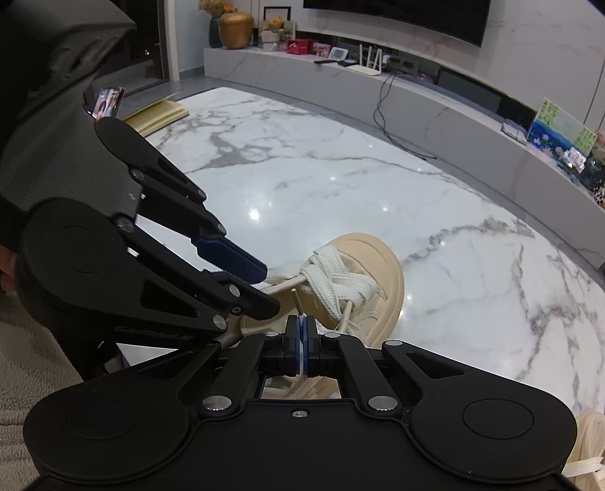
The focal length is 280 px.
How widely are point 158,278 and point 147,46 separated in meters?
3.267

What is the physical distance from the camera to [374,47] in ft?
4.609

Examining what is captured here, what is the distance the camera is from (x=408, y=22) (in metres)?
1.109

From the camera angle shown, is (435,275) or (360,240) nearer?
(360,240)

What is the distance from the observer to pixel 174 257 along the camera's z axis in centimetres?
11.0

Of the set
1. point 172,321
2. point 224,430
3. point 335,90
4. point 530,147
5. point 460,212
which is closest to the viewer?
point 224,430

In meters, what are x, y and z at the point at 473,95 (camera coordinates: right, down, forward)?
(1.038, -0.952, 1.269)

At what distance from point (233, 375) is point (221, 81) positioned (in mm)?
2732

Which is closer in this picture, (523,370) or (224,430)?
(224,430)

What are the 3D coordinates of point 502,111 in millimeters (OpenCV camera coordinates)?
(1200, -848, 1199)

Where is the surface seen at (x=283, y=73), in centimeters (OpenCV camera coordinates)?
(-12.1, -129.1, 173.2)

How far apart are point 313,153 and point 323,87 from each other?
1.445 m

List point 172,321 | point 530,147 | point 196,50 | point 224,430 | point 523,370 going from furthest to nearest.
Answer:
point 196,50, point 530,147, point 523,370, point 172,321, point 224,430

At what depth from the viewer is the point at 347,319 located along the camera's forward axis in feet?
0.573

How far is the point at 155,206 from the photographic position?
133 millimetres

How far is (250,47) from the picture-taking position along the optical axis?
1911mm

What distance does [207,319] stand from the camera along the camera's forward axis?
0.106m

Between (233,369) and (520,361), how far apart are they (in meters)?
0.343

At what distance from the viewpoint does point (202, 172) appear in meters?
0.434

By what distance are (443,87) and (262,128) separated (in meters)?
1.477

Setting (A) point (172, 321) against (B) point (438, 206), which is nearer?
(A) point (172, 321)

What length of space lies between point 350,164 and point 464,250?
241mm

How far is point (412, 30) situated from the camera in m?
1.194
